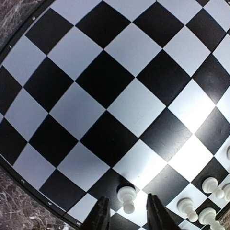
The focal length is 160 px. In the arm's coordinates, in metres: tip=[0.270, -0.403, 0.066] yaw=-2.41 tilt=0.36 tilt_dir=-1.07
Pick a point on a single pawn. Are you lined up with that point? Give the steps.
Single pawn: at (127, 196)
Going straight down, the gripper lands at: (124, 180)
Error right in the image ≈ 0.001 m
Error up in the image ≈ -0.012 m
Image right, in the arm's axes = (cos(yaw), sin(yaw)) = (cos(-2.41), sin(-2.41)) = (-0.744, -0.668)
Image up, in the arm's axes = (-sin(yaw), cos(yaw)) = (0.668, -0.744)
Move = error right × image right + error up × image up = 0.001 × (-0.744, -0.668) + (-0.012) × (0.668, -0.744) = (-0.009, 0.008) m
New position = tip + move = (0.270, -0.403) + (-0.009, 0.008) = (0.261, -0.395) m
Length of the move = √((-0.009)² + 0.008²) = 0.012 m
Lined up (within 0.02 m)? 0.012 < 0.02, so yes
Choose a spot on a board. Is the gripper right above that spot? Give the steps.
Board: at (120, 95)
Going straight down, the gripper lands at: (124, 180)
Error right in the image ≈ -0.002 m
Error up in the image ≈ 0.066 m
Image right, in the arm's axes = (cos(yaw), sin(yaw)) = (cos(-2.41), sin(-2.41)) = (-0.744, -0.668)
Image up, in the arm's axes = (-sin(yaw), cos(yaw)) = (0.668, -0.744)
Move = error right × image right + error up × image up = -0.002 × (-0.744, -0.668) + 0.066 × (0.668, -0.744) = (0.046, -0.048) m
New position = tip + move = (0.270, -0.403) + (0.046, -0.048) = (0.316, -0.451) m
Length of the move = √(0.046² + (-0.048)²) = 0.066 m
Lined up (within 0.02 m)? 0.066 ≥ 0.02, so no
